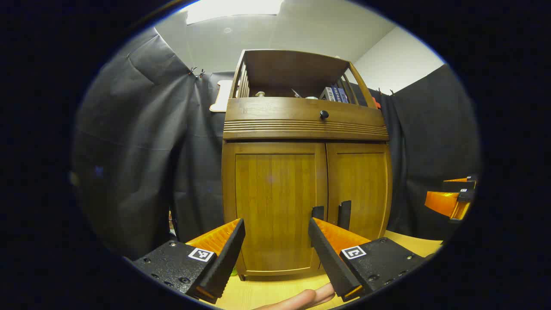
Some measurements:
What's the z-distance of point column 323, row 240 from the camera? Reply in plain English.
3.6 inches.
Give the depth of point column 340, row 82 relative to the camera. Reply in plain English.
24.7 inches.
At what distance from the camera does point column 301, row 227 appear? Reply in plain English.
The depth is 12.3 inches.
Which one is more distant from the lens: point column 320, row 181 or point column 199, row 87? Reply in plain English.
Point column 199, row 87 is more distant.
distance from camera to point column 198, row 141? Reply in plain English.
Estimated at 27.1 inches.
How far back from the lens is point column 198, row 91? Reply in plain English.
I'd say 28.8 inches.
